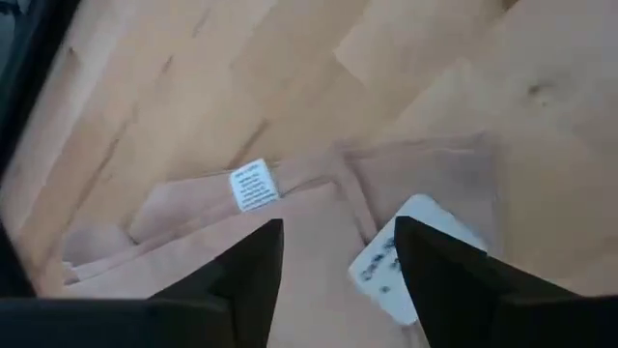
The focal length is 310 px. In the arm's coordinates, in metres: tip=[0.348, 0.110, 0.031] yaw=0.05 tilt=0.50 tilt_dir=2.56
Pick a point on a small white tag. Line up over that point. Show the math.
Small white tag: at (254, 188)
Spot straight below the gripper: (367, 213)
Error right in the picture ~ -0.062 m
Error up in the picture ~ 0.009 m
Picture right, in the arm's axes = (cos(yaw), sin(yaw)) = (cos(0.05), sin(0.05)) = (0.999, 0.050)
Picture up, in the arm's axes = (-sin(yaw), cos(yaw)) = (-0.050, 0.999)
Move = error right * picture right + error up * picture up = -0.062 * (0.999, 0.050) + 0.009 * (-0.050, 0.999) = (-0.062, 0.006) m
Goal = tip + move = (0.348, 0.110) + (-0.062, 0.006) = (0.286, 0.116) m
Distance to move = sqrt((-0.062)**2 + 0.006**2) = 0.062 m
Lined up before moving (within 0.02 m)? 0.062 >= 0.02, so no
